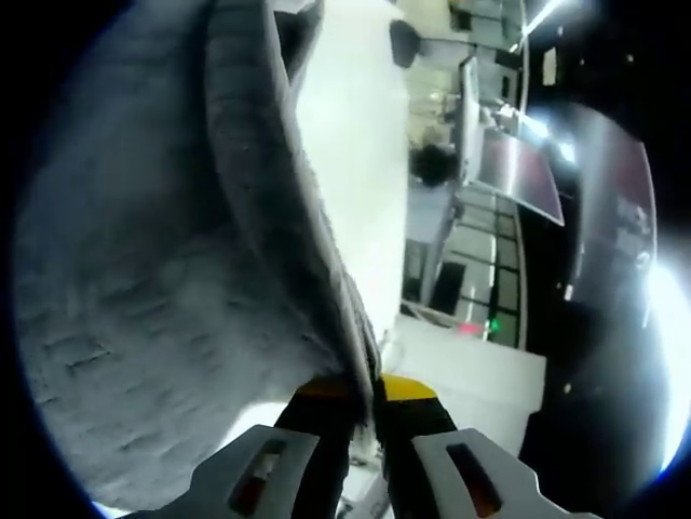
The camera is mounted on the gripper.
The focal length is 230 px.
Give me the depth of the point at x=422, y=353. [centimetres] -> Approx. 242 centimetres
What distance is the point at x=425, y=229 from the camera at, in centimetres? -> Approx. 209 centimetres
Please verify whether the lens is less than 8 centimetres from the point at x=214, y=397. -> No
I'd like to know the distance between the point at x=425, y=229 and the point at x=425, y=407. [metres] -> Approx. 2.14 metres
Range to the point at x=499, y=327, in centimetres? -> Approx. 304 centimetres
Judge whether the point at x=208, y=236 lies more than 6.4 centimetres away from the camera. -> Yes
